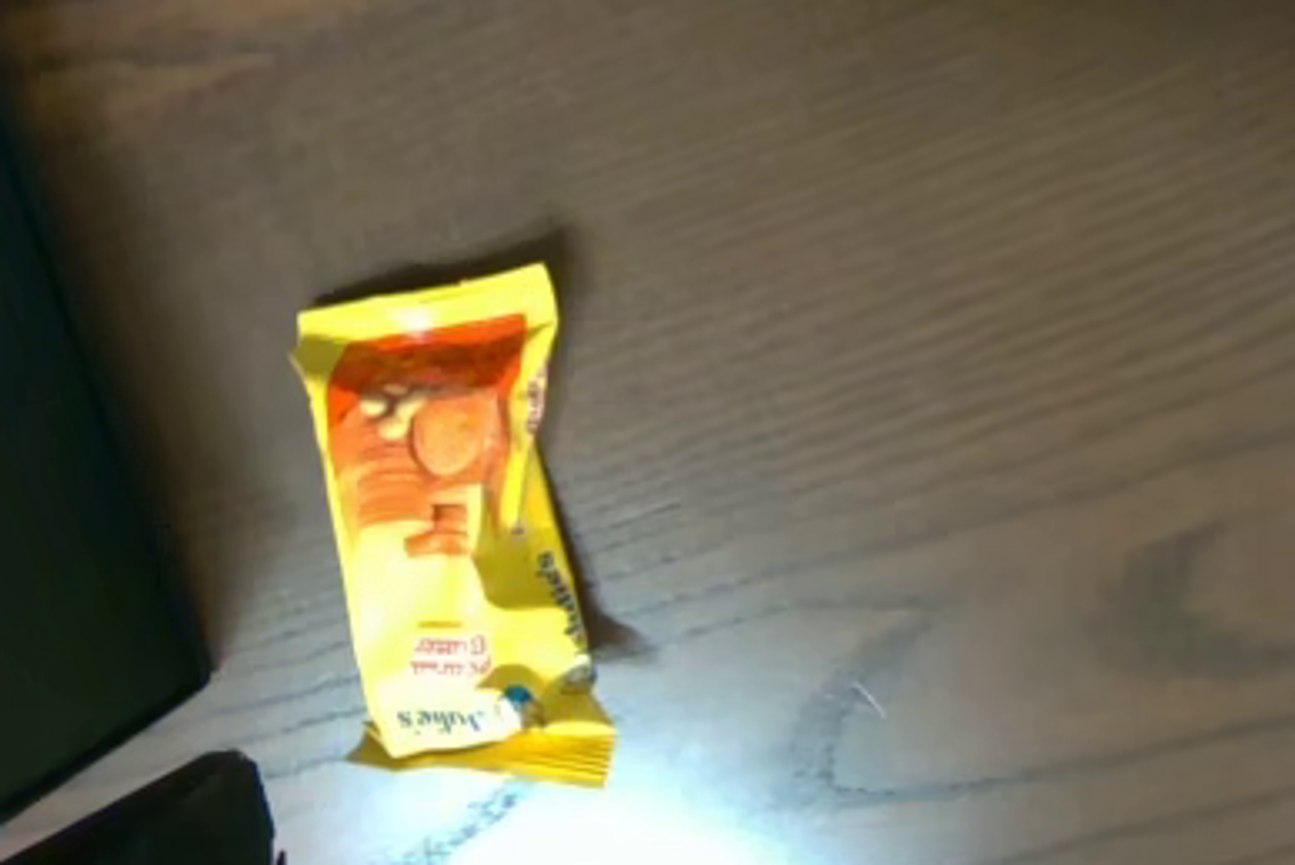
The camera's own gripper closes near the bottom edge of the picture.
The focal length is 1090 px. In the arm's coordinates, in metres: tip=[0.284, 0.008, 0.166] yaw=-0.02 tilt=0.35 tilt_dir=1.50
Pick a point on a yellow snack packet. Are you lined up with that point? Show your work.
Yellow snack packet: at (422, 362)
Going straight down, the gripper lands at: (766, 521)
Error right in the picture ~ -0.079 m
Error up in the picture ~ 0.040 m
Picture right, in the arm's axes = (cos(yaw), sin(yaw)) = (cos(-0.02), sin(-0.02)) = (1.000, -0.020)
Picture up, in the arm's axes = (-sin(yaw), cos(yaw)) = (0.020, 1.000)
Move = error right * picture right + error up * picture up = -0.079 * (1.000, -0.020) + 0.040 * (0.020, 1.000) = (-0.078, 0.042) m
New position = tip + move = (0.284, 0.008) + (-0.078, 0.042) = (0.206, 0.050) m
Length of the move = sqrt((-0.078)**2 + 0.042**2) = 0.089 m
Lined up (within 0.02 m)? 0.089 >= 0.02, so no
